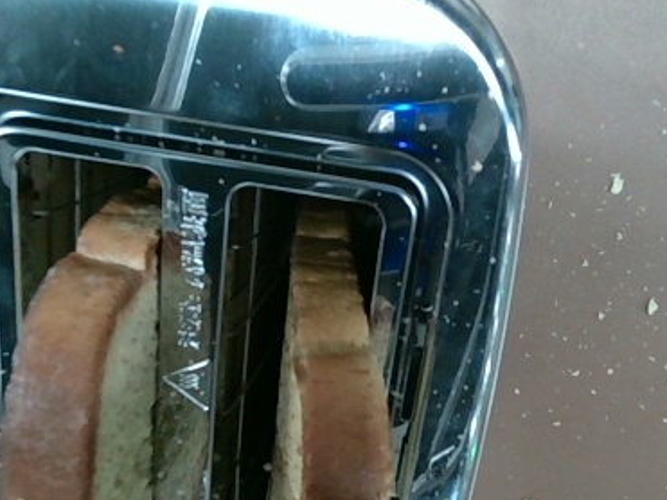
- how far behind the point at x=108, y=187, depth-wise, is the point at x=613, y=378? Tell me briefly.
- Approximately 16.3 centimetres.
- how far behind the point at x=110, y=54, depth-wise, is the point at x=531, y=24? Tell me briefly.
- Approximately 15.5 centimetres.
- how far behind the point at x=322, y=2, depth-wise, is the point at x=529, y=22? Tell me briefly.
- Approximately 16.3 centimetres.
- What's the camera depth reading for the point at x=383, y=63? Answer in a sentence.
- It's about 14.7 centimetres away.
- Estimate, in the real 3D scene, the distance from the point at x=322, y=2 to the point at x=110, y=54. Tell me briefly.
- approx 4.7 centimetres
